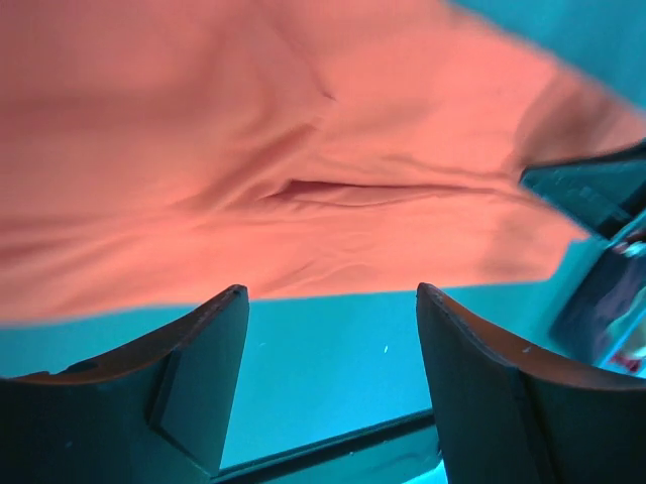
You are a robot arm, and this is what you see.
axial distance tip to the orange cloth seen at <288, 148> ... 10.8 centimeters
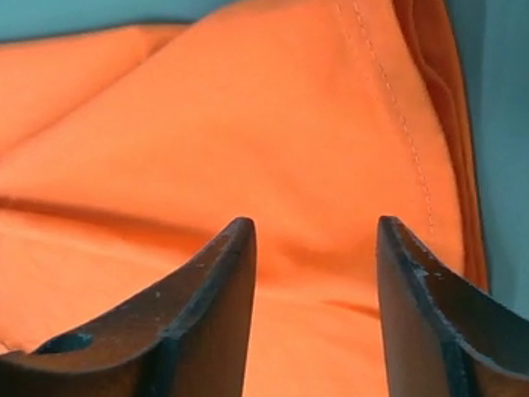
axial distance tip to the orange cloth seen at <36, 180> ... 12.2 centimeters
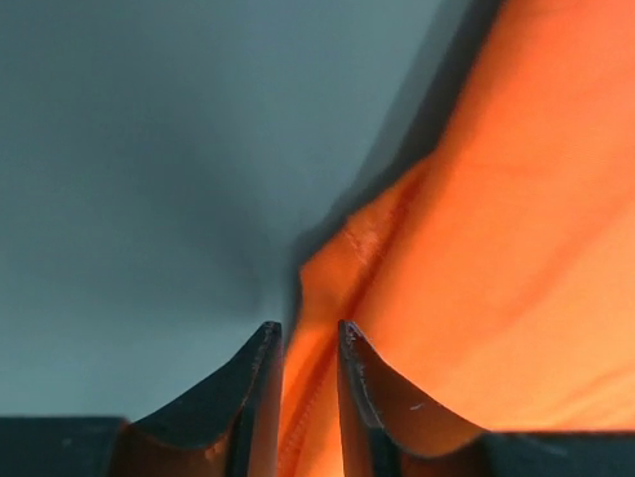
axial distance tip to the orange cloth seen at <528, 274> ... 3.1 centimeters
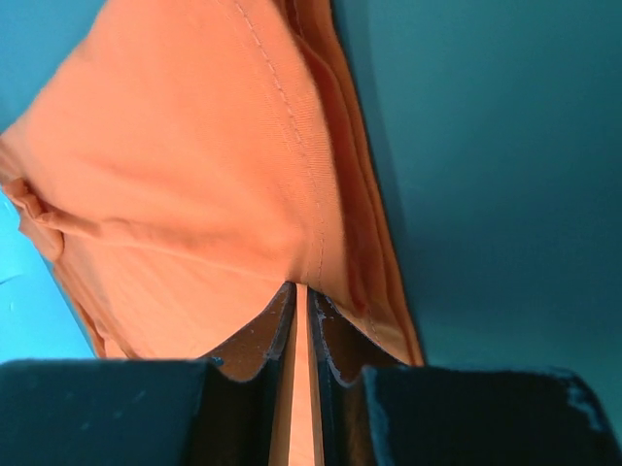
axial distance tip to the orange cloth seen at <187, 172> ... 6.0 centimeters
